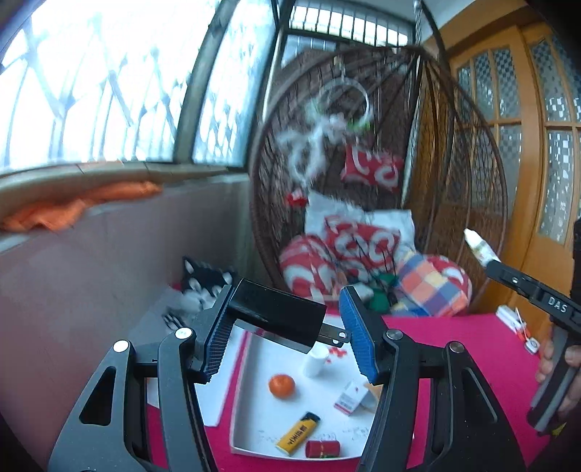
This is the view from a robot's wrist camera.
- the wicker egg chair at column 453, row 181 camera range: 89.2 cm
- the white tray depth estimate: 26.5 cm
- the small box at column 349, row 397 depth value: 24.9 cm
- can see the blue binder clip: nope
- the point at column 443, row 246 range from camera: 86.1 cm
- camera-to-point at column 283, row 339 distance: 9.5 cm
